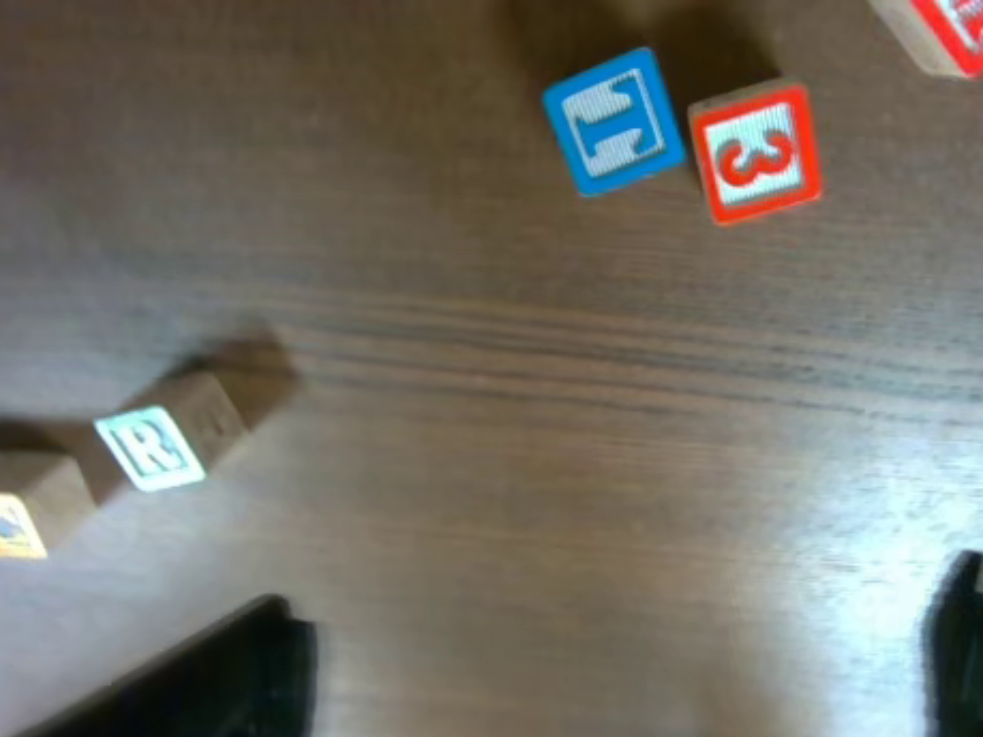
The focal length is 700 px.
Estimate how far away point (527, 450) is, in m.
0.269
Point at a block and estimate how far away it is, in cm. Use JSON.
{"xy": [607, 106], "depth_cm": 18.1}
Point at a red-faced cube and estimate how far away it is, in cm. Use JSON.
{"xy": [960, 33], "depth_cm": 16.8}
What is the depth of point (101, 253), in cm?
24.5
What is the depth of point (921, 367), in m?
0.241
